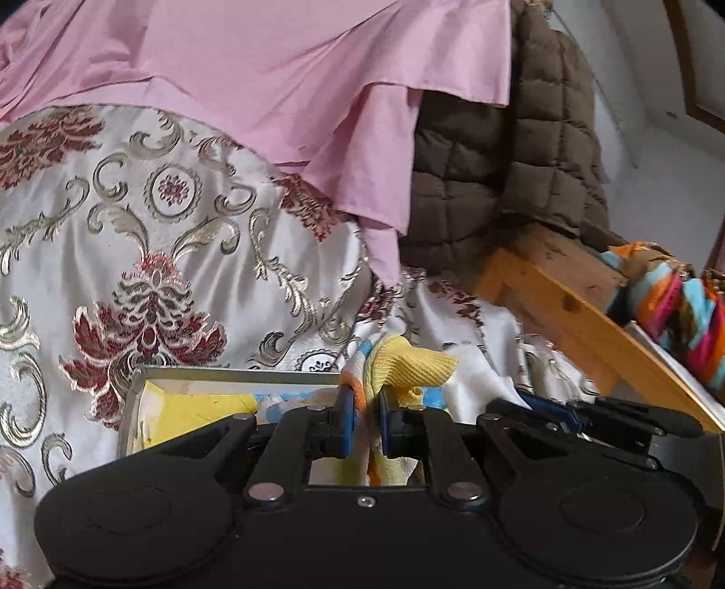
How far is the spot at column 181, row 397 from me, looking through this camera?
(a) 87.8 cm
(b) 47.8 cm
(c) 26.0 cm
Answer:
c
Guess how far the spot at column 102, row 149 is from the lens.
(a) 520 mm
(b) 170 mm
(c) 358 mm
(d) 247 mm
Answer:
d
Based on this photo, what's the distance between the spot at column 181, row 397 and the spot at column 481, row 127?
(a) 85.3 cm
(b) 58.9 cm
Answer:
b
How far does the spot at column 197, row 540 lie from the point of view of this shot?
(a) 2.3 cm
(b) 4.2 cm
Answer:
b
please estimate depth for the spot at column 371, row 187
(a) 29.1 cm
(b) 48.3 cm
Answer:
b
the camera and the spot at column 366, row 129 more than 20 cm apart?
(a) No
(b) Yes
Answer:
b
